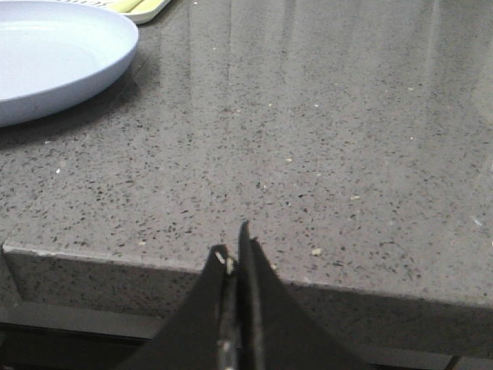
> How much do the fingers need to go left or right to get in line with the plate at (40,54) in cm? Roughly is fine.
Left: 17 cm
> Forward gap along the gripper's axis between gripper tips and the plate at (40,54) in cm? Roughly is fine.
27 cm
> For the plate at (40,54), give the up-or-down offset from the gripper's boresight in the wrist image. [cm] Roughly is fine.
Up: 4 cm
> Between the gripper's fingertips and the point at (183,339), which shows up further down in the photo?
The point at (183,339)
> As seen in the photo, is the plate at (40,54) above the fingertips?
Yes
